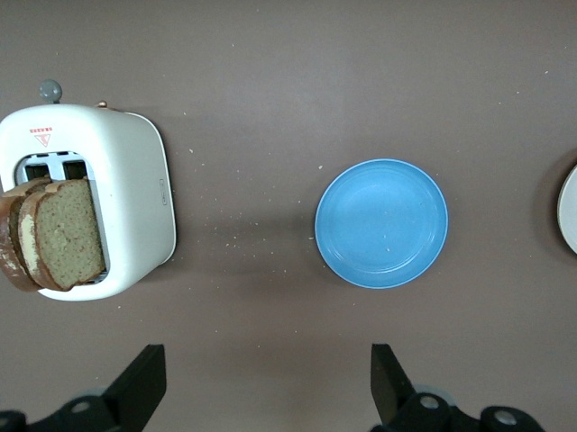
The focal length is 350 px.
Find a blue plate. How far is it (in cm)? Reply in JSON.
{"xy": [381, 222], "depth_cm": 53.9}
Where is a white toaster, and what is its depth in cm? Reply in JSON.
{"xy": [135, 198], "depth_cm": 41.3}
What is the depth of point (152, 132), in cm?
49.1
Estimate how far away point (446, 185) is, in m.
0.53
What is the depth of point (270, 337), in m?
0.59
